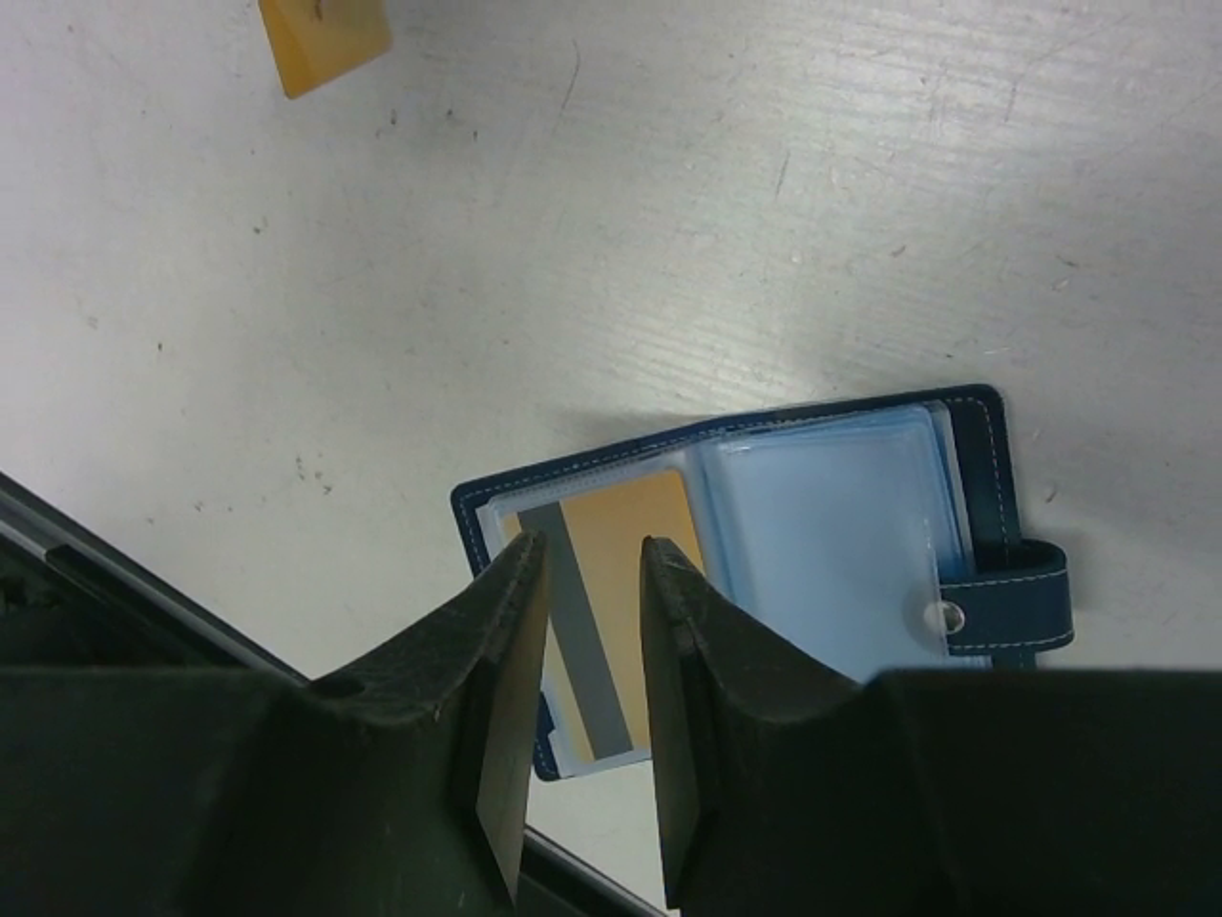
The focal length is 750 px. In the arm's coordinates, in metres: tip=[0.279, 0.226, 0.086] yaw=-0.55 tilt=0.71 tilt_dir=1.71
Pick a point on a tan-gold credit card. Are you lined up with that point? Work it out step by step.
Tan-gold credit card: pixel (596, 530)
Where the gripper would land if lowered straight down: (724, 444)
Error right in the image ≈ -0.032 m
Error up in the image ≈ -0.027 m
Image right, in the arm's axes = (cos(yaw), sin(yaw)) = (cos(-0.55), sin(-0.55)) = (0.853, -0.523)
Image up, in the arm's axes = (-sin(yaw), cos(yaw)) = (0.523, 0.853)
Move = error right × image right + error up × image up = -0.032 × (0.853, -0.523) + (-0.027) × (0.523, 0.853) = (-0.041, -0.006) m
Target = tip + move = (0.279, 0.226) + (-0.041, -0.006) = (0.238, 0.220) m
Distance to move = √((-0.041)² + (-0.006)²) = 0.041 m
Lined up (within 0.02 m)? 0.041 ≥ 0.02, so no
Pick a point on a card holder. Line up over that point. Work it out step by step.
Card holder: pixel (854, 524)
Where the gripper would land if lowered straight down: (724, 444)
Error right in the image ≈ 0.038 m
Error up in the image ≈ -0.016 m
Image right, in the arm's axes = (cos(yaw), sin(yaw)) = (cos(-0.55), sin(-0.55)) = (0.853, -0.523)
Image up, in the arm's axes = (-sin(yaw), cos(yaw)) = (0.523, 0.853)
Move = error right × image right + error up × image up = 0.038 × (0.853, -0.523) + (-0.016) × (0.523, 0.853) = (0.024, -0.034) m
Target = tip + move = (0.279, 0.226) + (0.024, -0.034) = (0.303, 0.192) m
Distance to move = √(0.024² + (-0.034)²) = 0.042 m
Lined up to begin with (within 0.02 m)? 0.042 ≥ 0.02, so no
